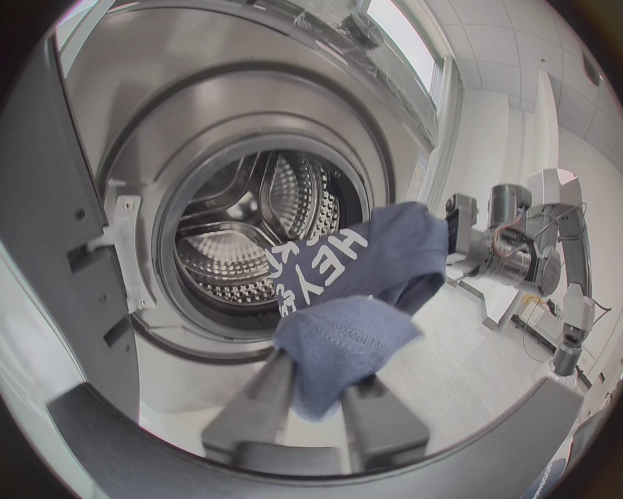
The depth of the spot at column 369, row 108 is 178 millimetres.
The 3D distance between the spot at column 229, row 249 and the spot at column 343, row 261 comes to 408 millimetres.
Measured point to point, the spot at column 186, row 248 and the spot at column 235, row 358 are 321 millimetres apart.
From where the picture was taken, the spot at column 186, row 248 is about 402 millimetres away.
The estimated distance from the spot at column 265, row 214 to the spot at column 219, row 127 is 360 millimetres.
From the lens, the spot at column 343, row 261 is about 167 millimetres away.
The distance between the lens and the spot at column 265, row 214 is 477 millimetres.
